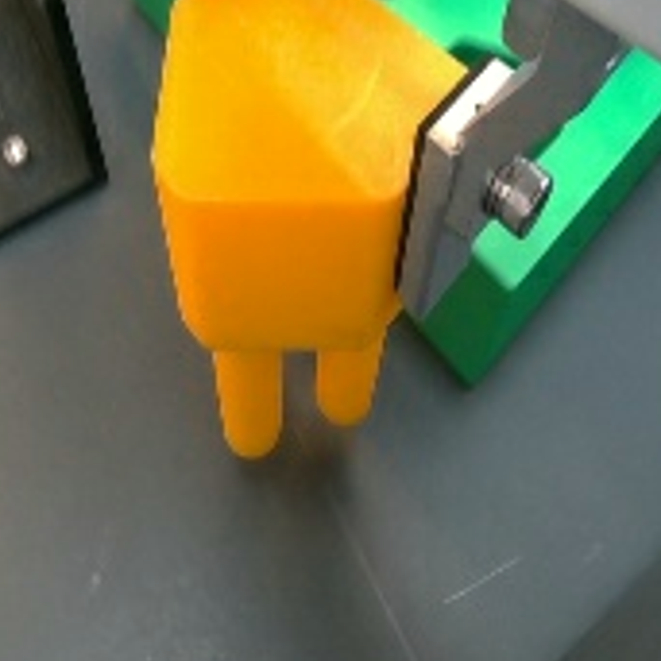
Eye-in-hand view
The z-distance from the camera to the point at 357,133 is 121 millimeters.
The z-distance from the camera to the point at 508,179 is 111 millimeters.
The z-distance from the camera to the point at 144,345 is 226 millimeters.
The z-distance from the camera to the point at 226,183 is 113 millimeters.
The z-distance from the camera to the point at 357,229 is 120 millimeters.
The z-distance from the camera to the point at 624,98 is 223 millimeters.
